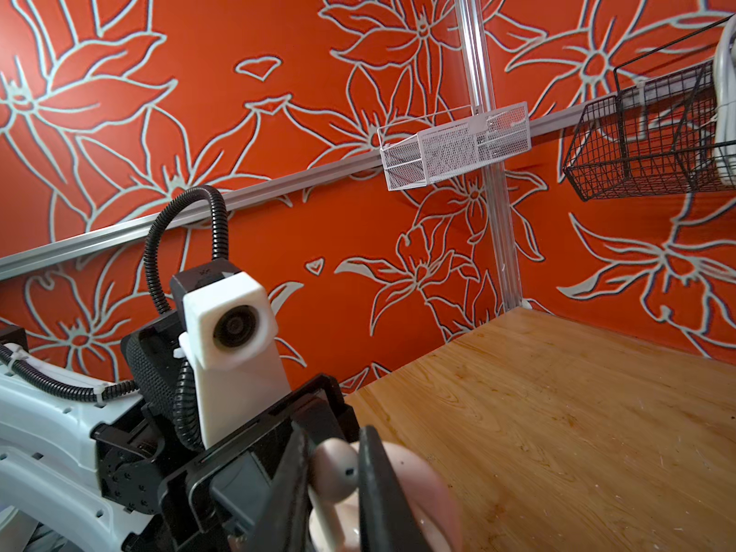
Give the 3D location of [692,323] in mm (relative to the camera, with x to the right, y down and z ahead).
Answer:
(534, 73, 578)

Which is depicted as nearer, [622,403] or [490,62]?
[622,403]

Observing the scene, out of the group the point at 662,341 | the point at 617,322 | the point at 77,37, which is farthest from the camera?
the point at 617,322

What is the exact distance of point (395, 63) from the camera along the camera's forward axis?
2.159ft

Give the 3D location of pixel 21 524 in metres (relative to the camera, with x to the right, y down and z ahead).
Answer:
(-0.562, 0.376, 0.450)

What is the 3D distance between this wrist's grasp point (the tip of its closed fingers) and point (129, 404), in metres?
0.223

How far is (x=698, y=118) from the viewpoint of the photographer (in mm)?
471

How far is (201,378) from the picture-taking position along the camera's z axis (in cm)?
14.5

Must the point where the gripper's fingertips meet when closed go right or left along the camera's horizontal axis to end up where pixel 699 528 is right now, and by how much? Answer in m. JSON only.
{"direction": "right", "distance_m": 0.329}

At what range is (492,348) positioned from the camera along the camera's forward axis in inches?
27.74

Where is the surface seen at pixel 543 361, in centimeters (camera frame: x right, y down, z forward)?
(32.8, 15.1, 62.9)

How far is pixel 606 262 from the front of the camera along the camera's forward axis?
66.2 cm

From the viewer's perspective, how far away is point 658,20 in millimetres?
471

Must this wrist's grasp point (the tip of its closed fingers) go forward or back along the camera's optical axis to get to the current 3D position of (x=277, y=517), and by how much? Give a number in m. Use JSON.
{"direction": "back", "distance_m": 0.034}

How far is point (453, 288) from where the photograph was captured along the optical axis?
32.09 inches

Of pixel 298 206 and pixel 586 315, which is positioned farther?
pixel 586 315

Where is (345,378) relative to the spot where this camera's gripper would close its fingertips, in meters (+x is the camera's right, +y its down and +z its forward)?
(-0.046, 0.170, 0.616)

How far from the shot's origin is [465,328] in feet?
2.797

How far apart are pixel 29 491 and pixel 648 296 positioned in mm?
888

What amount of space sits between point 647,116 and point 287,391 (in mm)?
645

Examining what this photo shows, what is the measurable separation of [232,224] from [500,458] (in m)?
0.554

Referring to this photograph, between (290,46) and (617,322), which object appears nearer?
(290,46)

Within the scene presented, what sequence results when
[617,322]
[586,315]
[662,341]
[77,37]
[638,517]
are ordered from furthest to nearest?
[586,315], [617,322], [662,341], [77,37], [638,517]

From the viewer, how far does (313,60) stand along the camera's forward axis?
58.2 cm

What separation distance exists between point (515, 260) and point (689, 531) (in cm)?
57.5

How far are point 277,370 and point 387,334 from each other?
1.901 feet

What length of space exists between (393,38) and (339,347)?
627mm
